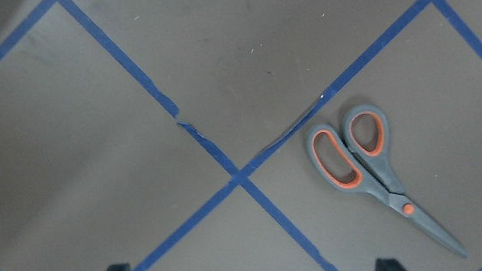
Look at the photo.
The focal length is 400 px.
The handle at (375, 157), left or right of the fingertips, and how much?

0.130 metres right, more or less.

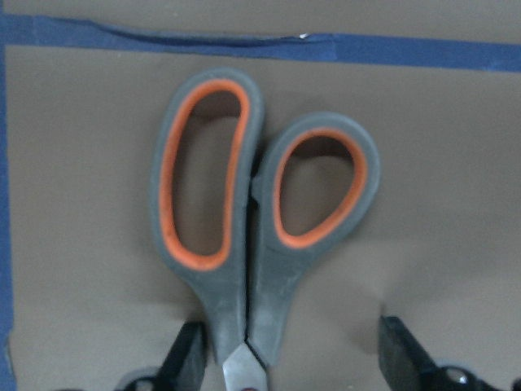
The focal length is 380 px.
The handle at (216, 276), left or right of the fingertips, and how much?

0.028 metres left, more or less.

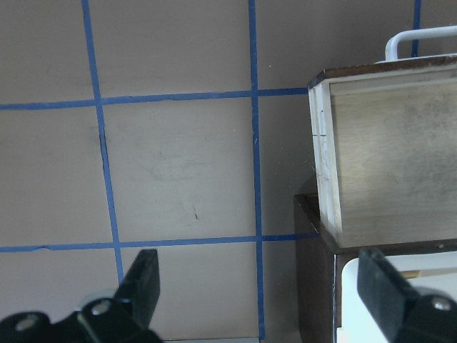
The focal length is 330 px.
The handle, left or right of the fingertips, and how much?

0.212 metres right, more or less.

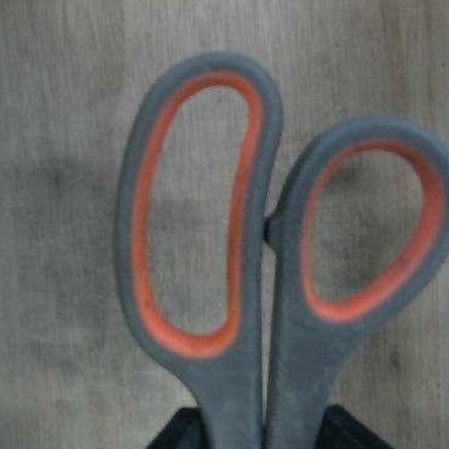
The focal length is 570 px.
The handle at (217, 363), left or right of the fingertips, and how much?

0.011 metres left, more or less.

